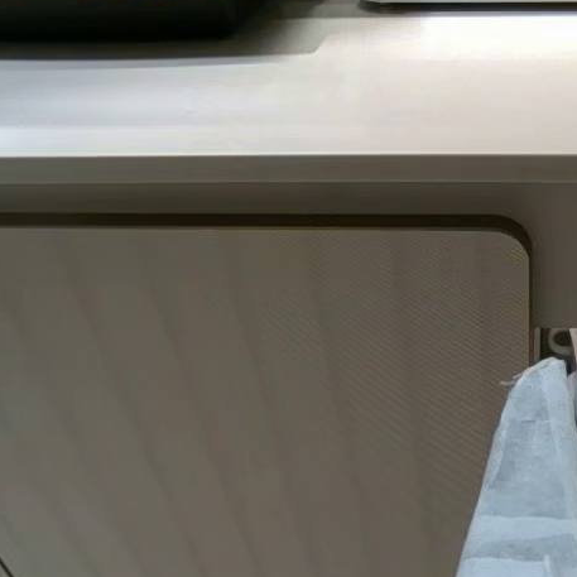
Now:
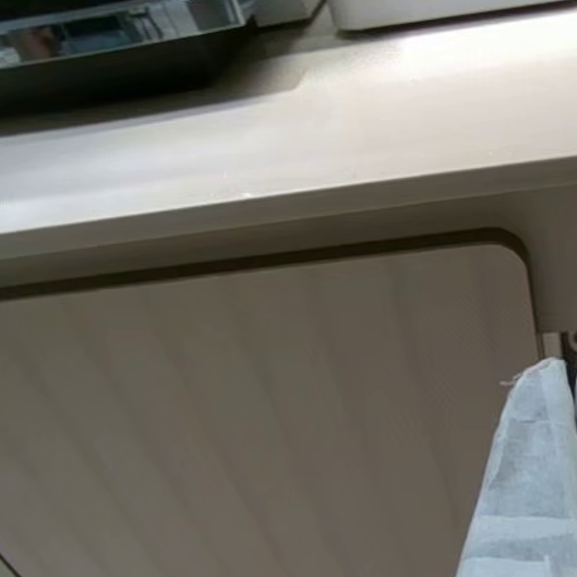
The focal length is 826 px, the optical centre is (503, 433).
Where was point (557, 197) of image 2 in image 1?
[565, 194]
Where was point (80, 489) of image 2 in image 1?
[42, 430]
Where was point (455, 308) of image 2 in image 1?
[450, 291]
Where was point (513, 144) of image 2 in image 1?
[527, 136]
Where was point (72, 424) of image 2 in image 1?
[43, 363]
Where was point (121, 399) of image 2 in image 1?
[98, 343]
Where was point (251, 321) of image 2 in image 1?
[243, 279]
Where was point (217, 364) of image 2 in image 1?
[202, 319]
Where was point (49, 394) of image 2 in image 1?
[23, 329]
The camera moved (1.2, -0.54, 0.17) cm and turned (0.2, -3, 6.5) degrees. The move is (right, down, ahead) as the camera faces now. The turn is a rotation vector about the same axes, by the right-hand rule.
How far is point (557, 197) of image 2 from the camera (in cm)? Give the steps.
Match in image 1: (565, 194)
Lens distortion: small
With the camera's turn undone = (565, 194) rotated by (-0.2, 3, -6.5) degrees = (581, 188)
Shift in x = 581 - 557 = 24 px
Pixels from centre = 581 - 503 = 78 px
Depth = (focal length * move right - pixels from centre * move ahead) / shift = (826 * 1.2 - 78 * 0.17) / 24 = (991.2 - 13.26) / 24 = 977.94 / 24 = 40.7 cm
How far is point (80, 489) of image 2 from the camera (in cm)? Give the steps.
Match in image 1: (42, 430)
Lens distortion: small
With the camera's turn undone = (42, 430) rotated by (-0.2, 3, -6.5) degrees = (100, 481)
Shift in x = 100 - 80 = 20 px
Pixels from centre = 100 - 503 = -403 px
Depth = (focal length * move right - pixels from centre * move ahead) / shift = (826 * 1.2 - (-403) * 0.17) / 20 = (991.2 - (-68.51)) / 20 = 1059.71 / 20 = 53.0 cm
